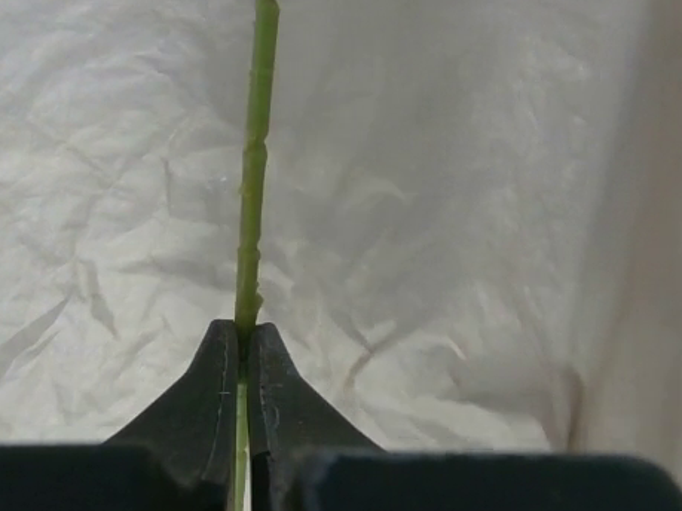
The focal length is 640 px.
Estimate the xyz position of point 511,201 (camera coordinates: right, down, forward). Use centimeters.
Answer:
(3.9, -1.3, 15.5)

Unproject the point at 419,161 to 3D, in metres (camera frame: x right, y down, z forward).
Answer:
(0.018, -0.022, 0.156)

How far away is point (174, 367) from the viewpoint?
179 mm

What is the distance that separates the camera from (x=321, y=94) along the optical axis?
0.504 ft

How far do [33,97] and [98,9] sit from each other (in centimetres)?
2.9

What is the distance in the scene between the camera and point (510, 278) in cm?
15.7

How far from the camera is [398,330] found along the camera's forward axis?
0.17 meters

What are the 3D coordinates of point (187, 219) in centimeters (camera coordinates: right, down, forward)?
(-4.0, -0.9, 16.4)

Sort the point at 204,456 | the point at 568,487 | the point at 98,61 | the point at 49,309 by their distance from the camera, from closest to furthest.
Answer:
the point at 568,487, the point at 204,456, the point at 98,61, the point at 49,309

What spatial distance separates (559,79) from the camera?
0.15 meters

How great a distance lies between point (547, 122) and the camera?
15.1 centimetres

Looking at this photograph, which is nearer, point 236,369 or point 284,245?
point 236,369

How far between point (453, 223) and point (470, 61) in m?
0.04

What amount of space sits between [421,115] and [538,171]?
0.096ft

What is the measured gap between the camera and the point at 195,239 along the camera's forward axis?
16.6 cm

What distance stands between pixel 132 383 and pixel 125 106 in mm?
81

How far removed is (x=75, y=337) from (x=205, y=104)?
0.08m

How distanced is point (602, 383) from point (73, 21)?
158 millimetres

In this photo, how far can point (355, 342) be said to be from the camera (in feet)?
0.55

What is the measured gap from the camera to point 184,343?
177mm

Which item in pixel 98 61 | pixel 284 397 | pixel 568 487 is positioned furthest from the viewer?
pixel 98 61

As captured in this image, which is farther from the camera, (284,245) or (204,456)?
(284,245)

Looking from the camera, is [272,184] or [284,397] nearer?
[284,397]
